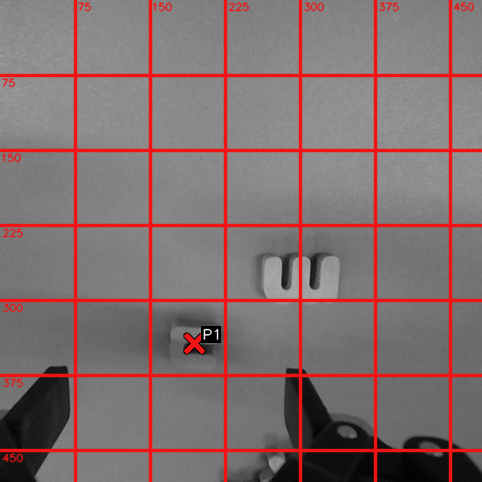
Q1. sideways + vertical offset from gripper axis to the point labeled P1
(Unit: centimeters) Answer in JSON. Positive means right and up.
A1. {"right_cm": 0.7, "up_cm": 0.7}

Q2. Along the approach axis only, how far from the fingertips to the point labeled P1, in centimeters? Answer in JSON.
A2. {"result_cm": 4.0}

